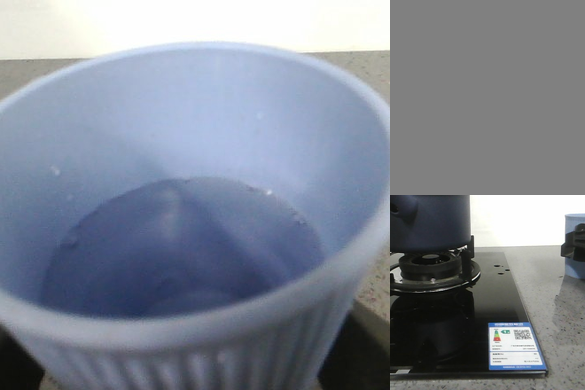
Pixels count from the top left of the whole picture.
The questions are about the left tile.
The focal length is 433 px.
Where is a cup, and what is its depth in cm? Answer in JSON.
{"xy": [175, 230], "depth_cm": 13.1}
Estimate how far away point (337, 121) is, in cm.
9.7
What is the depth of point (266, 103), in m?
0.110
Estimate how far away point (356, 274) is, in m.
0.067
